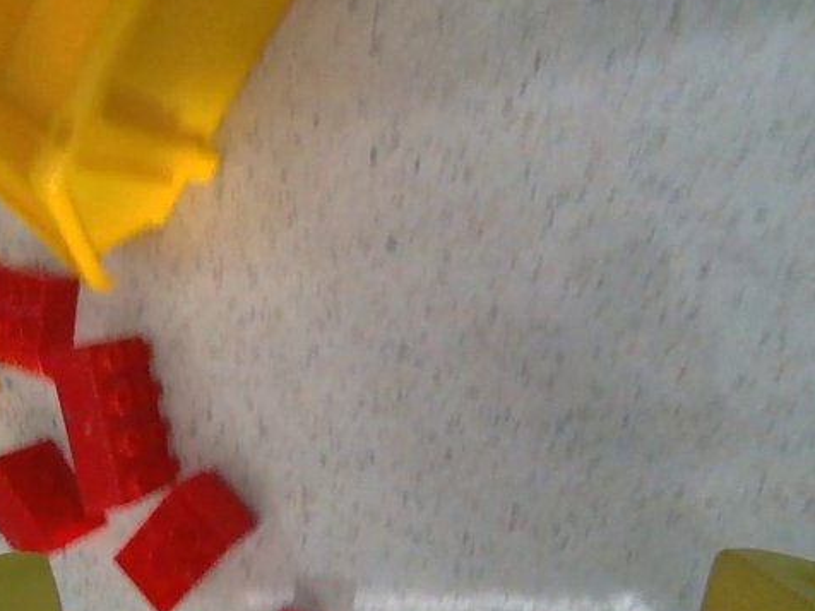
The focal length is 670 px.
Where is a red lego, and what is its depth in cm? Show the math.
Pixel: (201, 521)
Edge pixels: (136, 584), (231, 491)
Size in pixels = √((231 − 136)² + (584 − 491)²) = 133 px
Real size ≈ 5.1 cm
Distance = focal length × real size / size in pixels = 670 × 5.1 / 133 = 25.7 cm
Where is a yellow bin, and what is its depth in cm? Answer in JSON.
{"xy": [7, 79], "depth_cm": 27.6}
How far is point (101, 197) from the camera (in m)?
0.21
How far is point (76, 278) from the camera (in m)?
0.28
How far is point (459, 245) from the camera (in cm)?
22.6
